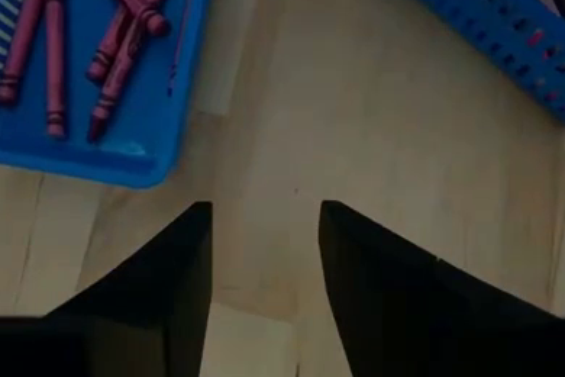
When pixel columns are numbered from the right, which object has the smaller column index, the maroon crayon near 9,86 or the red crayon near 157,25?
(a) the red crayon (b) the maroon crayon
a

If the maroon crayon near 9,86 were pushed sideways toward the image's middle, would it go right or left?
(a) right (b) left
a

After mirroring the image left-to-right, which would appear higher, the maroon crayon near 9,86 or the red crayon near 157,25?
(a) the red crayon (b) the maroon crayon
a

In pixel coordinates where y counts downward from the top row, which of the red crayon near 157,25 or the maroon crayon near 9,86 has the larger y value?
(a) the maroon crayon (b) the red crayon
a

